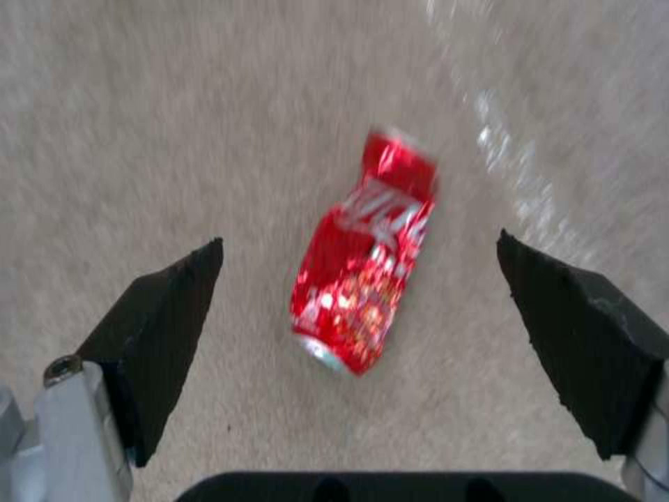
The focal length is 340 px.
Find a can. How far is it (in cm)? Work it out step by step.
Pixel: (363, 278)
Opposite edges: (315, 231), (413, 268)
Size in the image = sqrt((413 - 315)**2 + (268 - 231)**2) = 105 px
Actual size ~ 7.0 cm
Depth = focal length * actual size / size in the image = 340 * 7.0 / 105 = 22.7 cm
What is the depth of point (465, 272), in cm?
24.7
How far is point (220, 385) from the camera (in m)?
0.281
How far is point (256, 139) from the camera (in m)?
0.285
